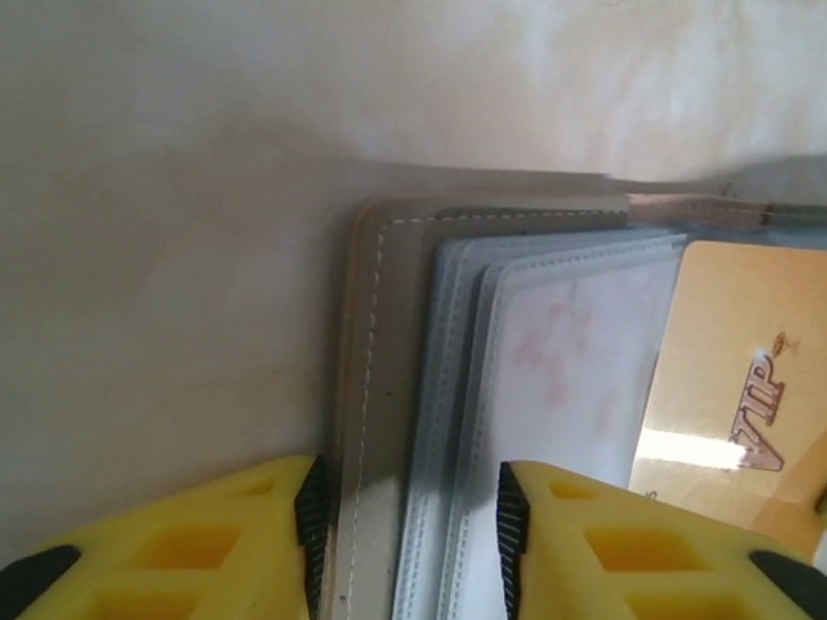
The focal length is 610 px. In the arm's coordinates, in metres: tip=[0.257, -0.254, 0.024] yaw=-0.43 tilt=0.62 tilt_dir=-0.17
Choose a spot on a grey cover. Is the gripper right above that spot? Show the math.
Grey cover: pixel (381, 400)
Going straight down, the gripper lands at: (405, 479)
Error right in the image ≈ -0.002 m
Error up in the image ≈ 0.013 m
Image right, in the arm's axes = (cos(yaw), sin(yaw)) = (cos(-0.43), sin(-0.43)) = (0.909, -0.417)
Image up, in the arm's axes = (-sin(yaw), cos(yaw)) = (0.417, 0.909)
Move = error right × image right + error up × image up = -0.002 × (0.909, -0.417) + 0.013 × (0.417, 0.909) = (0.004, 0.013) m
Target = tip + move = (0.257, -0.254) + (0.004, 0.013) = (0.261, -0.241) m
Length of the move = √(0.004² + 0.013²) = 0.014 m
Lined up (within 0.02 m)? 0.014 < 0.02, so yes
